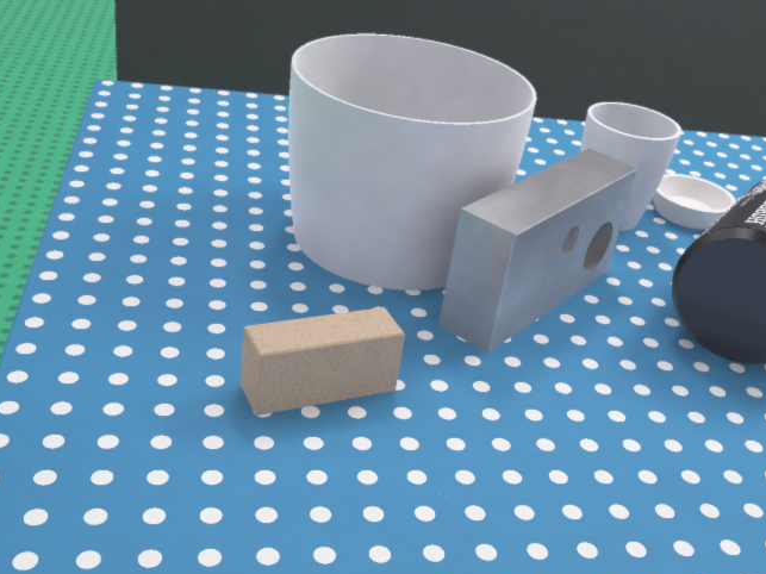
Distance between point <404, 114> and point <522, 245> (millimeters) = 169
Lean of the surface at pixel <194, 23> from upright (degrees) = 0
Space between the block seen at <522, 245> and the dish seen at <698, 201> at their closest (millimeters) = 93
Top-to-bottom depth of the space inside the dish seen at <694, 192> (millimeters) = 13
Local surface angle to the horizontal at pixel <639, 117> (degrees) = 88
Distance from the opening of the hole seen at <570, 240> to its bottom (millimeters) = 3
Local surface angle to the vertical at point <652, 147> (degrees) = 2
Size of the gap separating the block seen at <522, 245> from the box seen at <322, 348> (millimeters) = 50
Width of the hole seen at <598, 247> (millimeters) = 30
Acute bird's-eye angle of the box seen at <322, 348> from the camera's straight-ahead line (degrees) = 61
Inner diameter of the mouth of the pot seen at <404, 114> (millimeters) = 126
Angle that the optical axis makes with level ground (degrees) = 31
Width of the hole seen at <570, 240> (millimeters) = 16
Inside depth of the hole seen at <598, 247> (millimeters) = 10
